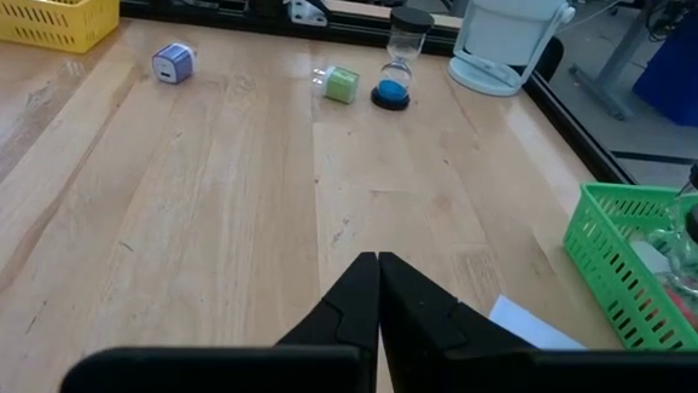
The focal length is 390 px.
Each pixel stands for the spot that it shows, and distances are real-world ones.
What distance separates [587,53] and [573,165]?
3196 millimetres

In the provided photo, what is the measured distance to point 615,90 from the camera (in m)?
2.60

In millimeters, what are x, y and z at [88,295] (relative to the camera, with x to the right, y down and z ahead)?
(-158, 60, 232)

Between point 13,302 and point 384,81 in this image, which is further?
point 384,81

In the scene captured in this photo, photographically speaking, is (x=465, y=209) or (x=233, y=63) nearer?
(x=465, y=209)

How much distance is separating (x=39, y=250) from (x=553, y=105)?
0.54 metres

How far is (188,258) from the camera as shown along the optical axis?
0.26 m

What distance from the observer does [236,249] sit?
0.902 feet

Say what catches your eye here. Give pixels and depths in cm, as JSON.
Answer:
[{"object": "blue-based hourglass", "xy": [400, 55], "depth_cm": 42.0}, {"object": "green block", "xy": [341, 84], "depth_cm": 42.9}, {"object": "purple block", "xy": [172, 63], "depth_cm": 39.8}]

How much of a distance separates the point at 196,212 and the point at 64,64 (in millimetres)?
269

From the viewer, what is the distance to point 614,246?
27.4cm

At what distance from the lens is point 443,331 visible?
63 mm

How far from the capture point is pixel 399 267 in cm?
9.3

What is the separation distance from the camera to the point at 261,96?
0.43 m

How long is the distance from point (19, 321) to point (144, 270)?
6.8cm

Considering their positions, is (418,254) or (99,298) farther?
(418,254)

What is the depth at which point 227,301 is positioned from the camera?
9.66 inches

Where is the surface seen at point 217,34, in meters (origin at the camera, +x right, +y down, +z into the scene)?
(-0.176, -0.217, 0.521)
